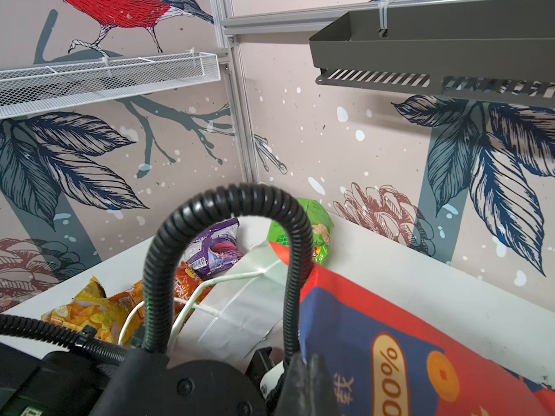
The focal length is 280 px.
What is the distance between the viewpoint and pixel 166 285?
100 mm

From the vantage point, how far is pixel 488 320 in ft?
1.388

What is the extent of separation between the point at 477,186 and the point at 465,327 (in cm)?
22.5

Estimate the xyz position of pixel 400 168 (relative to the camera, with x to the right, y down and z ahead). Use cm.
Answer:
(25.8, -7.8, 55.7)

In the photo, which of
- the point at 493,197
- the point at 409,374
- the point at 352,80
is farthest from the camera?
the point at 493,197

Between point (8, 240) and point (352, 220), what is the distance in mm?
735

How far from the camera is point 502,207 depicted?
1.443ft

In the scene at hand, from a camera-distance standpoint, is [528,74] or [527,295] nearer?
[528,74]

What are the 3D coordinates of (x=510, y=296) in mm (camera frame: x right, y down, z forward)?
(411, 147, 450)

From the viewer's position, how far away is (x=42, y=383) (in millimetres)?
163

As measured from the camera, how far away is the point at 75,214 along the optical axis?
687mm

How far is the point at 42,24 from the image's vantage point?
1.832 ft

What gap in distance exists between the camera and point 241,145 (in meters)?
0.906

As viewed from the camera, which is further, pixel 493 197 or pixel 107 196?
pixel 107 196

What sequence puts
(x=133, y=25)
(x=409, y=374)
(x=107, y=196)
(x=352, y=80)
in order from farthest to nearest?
1. (x=107, y=196)
2. (x=133, y=25)
3. (x=352, y=80)
4. (x=409, y=374)

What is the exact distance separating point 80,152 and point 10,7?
246mm

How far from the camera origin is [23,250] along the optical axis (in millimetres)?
648

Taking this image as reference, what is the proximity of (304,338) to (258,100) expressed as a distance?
78.1 centimetres

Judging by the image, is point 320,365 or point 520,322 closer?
point 320,365

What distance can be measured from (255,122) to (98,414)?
807 millimetres

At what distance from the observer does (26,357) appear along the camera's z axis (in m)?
0.167

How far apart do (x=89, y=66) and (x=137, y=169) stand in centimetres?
23.0

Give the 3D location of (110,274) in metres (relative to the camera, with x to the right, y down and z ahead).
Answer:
(-0.349, 0.133, 0.641)
